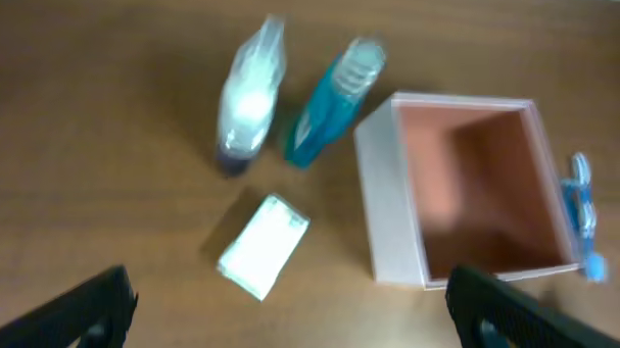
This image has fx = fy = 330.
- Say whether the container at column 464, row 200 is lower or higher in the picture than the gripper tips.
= higher
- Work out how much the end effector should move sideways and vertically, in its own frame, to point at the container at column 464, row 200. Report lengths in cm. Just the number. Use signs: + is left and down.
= (-22.6, 16.3)
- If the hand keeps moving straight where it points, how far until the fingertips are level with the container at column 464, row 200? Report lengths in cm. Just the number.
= 30.4
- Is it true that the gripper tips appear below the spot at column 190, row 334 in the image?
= no
